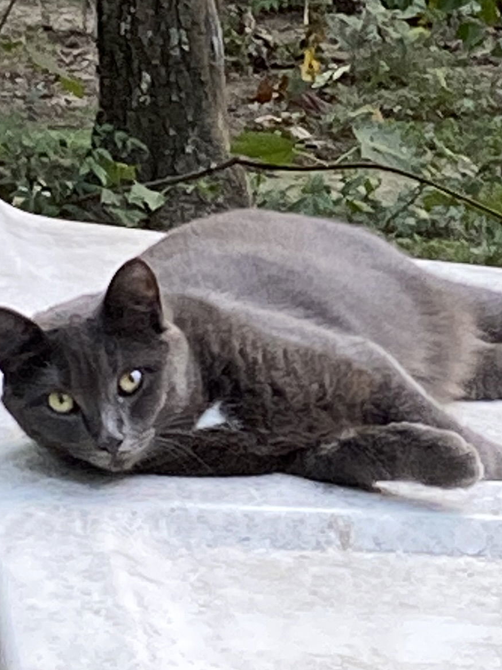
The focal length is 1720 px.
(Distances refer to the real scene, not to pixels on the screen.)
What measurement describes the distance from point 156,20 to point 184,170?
0.36 meters

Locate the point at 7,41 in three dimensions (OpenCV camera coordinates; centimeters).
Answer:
(-79, -96, 567)

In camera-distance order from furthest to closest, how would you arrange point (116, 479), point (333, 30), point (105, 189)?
1. point (333, 30)
2. point (105, 189)
3. point (116, 479)

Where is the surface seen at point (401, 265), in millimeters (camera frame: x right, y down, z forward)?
(238, -110, 2724)

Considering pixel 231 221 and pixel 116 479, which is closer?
pixel 116 479

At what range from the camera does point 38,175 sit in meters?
4.16

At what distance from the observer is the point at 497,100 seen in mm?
5428

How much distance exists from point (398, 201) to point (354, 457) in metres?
2.71

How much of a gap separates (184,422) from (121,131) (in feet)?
7.54

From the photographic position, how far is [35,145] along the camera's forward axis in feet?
13.8

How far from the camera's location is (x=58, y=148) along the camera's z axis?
420 cm

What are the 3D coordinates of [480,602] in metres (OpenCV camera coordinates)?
(0.21, 0.25, 1.59)

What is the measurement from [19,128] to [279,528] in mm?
2842

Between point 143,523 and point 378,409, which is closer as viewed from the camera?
point 143,523

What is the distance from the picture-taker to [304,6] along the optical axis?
634cm

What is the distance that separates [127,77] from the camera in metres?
4.22

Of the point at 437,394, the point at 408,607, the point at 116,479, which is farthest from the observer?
the point at 437,394

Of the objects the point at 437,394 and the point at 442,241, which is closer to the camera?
the point at 437,394

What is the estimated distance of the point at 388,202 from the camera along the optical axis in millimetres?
4901

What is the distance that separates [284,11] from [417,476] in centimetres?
474

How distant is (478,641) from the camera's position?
151 cm

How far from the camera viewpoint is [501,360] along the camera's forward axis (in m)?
2.52

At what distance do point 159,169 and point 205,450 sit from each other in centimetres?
234
